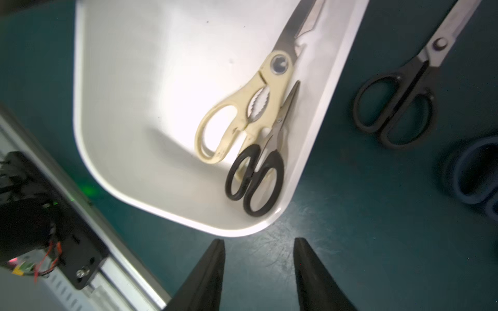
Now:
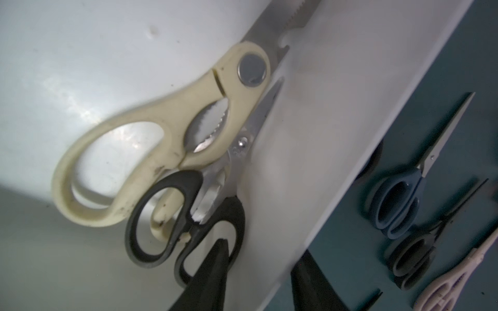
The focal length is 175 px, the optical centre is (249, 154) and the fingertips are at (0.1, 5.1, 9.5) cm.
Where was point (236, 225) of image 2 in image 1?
[277, 170]
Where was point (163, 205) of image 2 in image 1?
[241, 162]
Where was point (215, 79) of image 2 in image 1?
[260, 76]
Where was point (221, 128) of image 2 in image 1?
[266, 105]
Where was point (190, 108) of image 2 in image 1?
[248, 94]
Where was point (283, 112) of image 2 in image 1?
[309, 88]
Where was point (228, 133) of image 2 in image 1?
[270, 106]
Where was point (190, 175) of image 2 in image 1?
[253, 147]
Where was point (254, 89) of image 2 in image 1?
[282, 75]
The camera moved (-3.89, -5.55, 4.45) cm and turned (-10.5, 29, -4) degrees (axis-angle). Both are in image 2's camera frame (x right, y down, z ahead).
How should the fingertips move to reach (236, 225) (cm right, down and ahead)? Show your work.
In image 1: (277, 170)
Lens distortion: small
Without the rotation = (277, 170) rotated by (10.5, -29, 4) degrees = (185, 136)
Shift in y = 136 - 225 = -89 px
Pixels from centre = 136 - 154 = -18 px
Depth = (focal length * move down - pixels from centre * move ahead) / shift = (175 * (-5.55) - (-18) * 4.45) / (-89) = (-971.25 - (-80.1)) / (-89) = -891.15 / (-89) = 10.0 cm
Right of the camera: about -0.7 cm
Down from the camera: about 3.8 cm
Offset = (right, down, depth) - fingertips = (-0.7, 3.8, 10.0) - (0.1, 5.1, 9.5) = (-0.8, -1.3, 0.5) cm
Between the fingers? maybe
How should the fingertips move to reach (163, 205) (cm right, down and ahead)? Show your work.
In image 1: (241, 162)
Lens distortion: small
Without the rotation = (241, 162) rotated by (10.5, -29, 4) degrees = (141, 123)
Shift in y = 123 - 205 = -82 px
Pixels from centre = 123 - 154 = -31 px
Depth = (focal length * move down - pixels from centre * move ahead) / shift = (175 * (-5.55) - (-31) * 4.45) / (-82) = (-971.25 - (-137.95)) / (-82) = -833.3 / (-82) = 10.2 cm
Right of the camera: about -5.0 cm
Down from the camera: about 2.8 cm
Offset = (right, down, depth) - fingertips = (-5.0, 2.8, 10.2) - (0.1, 5.1, 9.5) = (-5.1, -2.3, 0.7) cm
Between the fingers? no
